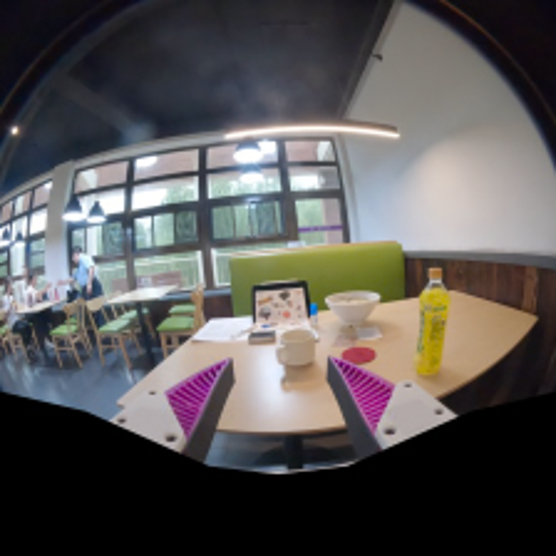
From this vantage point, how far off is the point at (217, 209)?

~2.66 metres.

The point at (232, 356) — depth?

~0.58 metres.

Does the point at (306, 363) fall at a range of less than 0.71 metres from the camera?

Yes.

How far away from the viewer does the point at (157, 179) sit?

~2.49 metres.

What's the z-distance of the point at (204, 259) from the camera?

~2.71 metres.

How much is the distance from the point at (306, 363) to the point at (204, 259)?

~2.49 metres.

